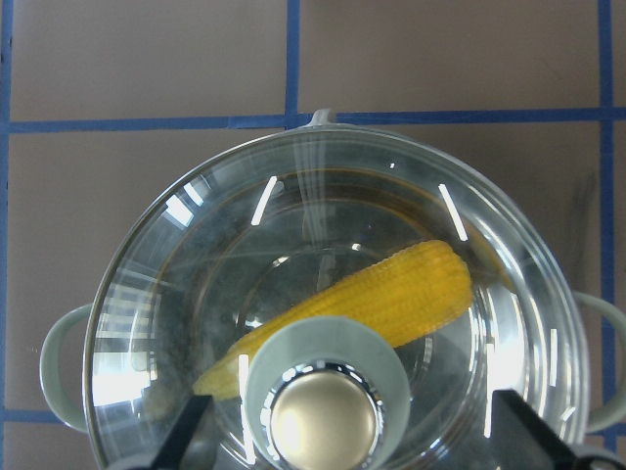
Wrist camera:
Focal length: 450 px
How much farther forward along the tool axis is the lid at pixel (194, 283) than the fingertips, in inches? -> Around 4.5 inches.
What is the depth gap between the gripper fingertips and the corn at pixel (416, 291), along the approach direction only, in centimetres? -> Around 9.6 centimetres.
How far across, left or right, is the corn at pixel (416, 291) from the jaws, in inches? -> Right 1.7 inches.
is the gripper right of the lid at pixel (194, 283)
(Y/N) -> Y.
